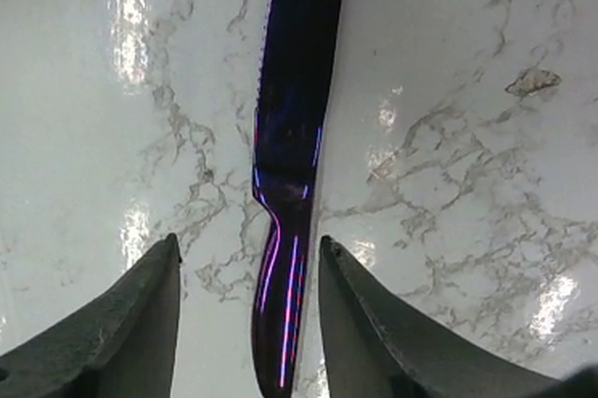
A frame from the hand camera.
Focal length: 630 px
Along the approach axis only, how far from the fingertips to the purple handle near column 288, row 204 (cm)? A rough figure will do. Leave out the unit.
4
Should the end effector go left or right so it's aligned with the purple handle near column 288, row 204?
right
